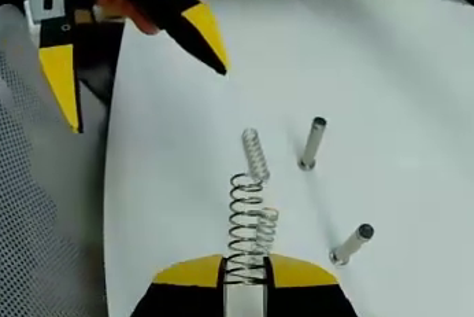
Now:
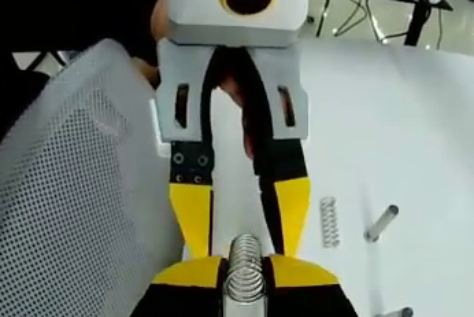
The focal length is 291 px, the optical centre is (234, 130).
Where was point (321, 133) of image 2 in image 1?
[234, 74]
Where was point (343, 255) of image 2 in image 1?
[277, 188]
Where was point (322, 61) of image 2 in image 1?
[233, 10]
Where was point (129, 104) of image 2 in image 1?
[29, 69]
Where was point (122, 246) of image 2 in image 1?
[39, 217]
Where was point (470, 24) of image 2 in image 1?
out of view
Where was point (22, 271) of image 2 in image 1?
out of view
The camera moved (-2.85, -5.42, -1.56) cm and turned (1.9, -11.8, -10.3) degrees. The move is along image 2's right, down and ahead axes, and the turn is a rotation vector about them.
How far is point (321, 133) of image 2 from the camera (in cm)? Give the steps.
In image 1: (234, 74)
Lens distortion: small
With the camera's turn undone = (234, 74) rotated by (-1.9, 11.8, 10.3) degrees = (304, 89)
Shift in y = 89 - 133 = -44 px
Pixels from centre = 89 - 130 = -41 px
Depth = (focal length × move down - pixels from centre × move ahead) / shift = (291 × (-5.42) - (-41) × (-1.56)) / (-44) = (-1577.22 - 63.96) / (-44) = -1641.18 / (-44) = 37.3 cm
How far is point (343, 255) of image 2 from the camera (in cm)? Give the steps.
In image 1: (277, 188)
Lens distortion: too large to triangulate
Depth ≈ 25.3 cm
